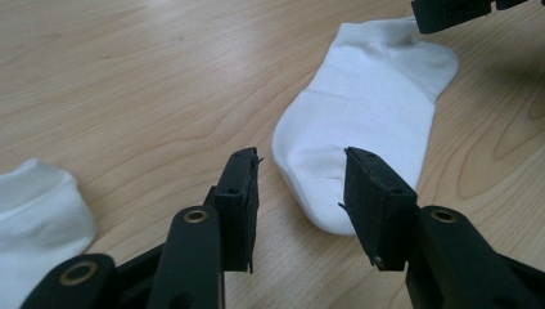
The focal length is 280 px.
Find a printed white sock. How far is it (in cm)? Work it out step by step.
Location: (364, 106)
Opposite edges: (310, 85), (424, 160)
Size in pixels = sqrt((424 - 310)^2 + (160 - 85)^2) = 136 px
Real size: about 8.1 cm
Depth = focal length * real size / size in pixels = 280 * 8.1 / 136 = 16.7 cm
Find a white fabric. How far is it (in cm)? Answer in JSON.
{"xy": [46, 218], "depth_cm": 11.5}
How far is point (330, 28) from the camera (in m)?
0.23
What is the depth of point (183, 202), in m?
0.14
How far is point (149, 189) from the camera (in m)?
0.14
